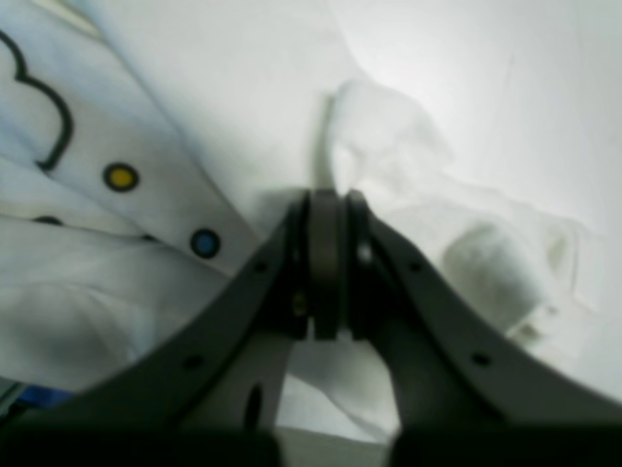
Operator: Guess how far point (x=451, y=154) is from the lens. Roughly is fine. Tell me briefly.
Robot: 129 mm from the camera.
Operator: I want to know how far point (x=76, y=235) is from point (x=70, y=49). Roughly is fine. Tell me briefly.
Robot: 66 mm
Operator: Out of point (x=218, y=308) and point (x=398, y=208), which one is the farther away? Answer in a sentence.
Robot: The farther one is point (x=398, y=208).
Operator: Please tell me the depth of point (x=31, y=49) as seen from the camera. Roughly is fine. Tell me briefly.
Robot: Around 127 mm.
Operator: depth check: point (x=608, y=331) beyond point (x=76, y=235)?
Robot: yes
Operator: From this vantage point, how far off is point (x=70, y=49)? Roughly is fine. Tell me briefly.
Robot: Around 128 mm.
